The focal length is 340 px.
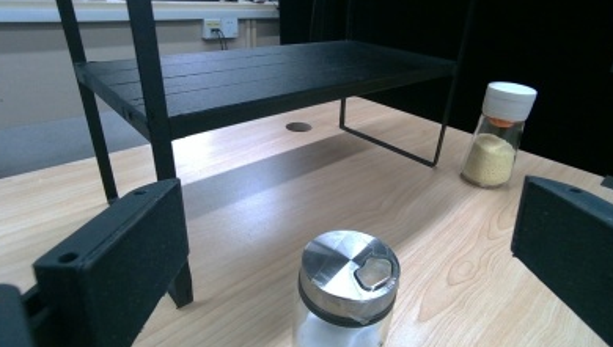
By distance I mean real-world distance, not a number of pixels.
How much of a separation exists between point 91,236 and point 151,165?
1.888ft

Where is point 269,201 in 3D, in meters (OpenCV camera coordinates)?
(-0.054, 0.041, 0.506)

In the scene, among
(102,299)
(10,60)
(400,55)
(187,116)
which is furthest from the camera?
(10,60)

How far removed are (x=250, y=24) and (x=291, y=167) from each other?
151.6 cm

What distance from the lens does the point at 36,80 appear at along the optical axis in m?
1.343

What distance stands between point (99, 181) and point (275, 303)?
1.253ft

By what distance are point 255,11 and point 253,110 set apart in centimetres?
173.5

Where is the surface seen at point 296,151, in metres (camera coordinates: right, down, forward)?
(-0.020, -0.043, 0.665)

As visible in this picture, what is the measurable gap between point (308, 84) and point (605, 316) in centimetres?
32.4

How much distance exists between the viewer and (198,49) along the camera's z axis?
1748 millimetres

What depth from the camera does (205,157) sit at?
627 millimetres

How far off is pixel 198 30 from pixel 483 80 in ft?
4.414

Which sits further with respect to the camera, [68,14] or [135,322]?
[68,14]

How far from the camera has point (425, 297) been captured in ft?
1.148

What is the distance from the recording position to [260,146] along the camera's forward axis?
679mm

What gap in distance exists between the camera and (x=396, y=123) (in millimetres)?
841

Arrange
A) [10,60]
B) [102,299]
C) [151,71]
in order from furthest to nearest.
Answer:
[10,60] > [151,71] > [102,299]

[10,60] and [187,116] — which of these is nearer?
[187,116]

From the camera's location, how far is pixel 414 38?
1.224m

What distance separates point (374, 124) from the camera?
2.712 ft

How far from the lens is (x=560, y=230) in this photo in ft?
0.274

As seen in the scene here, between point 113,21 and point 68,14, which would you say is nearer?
point 68,14

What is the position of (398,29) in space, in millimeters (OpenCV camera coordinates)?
(346, -544, 1266)
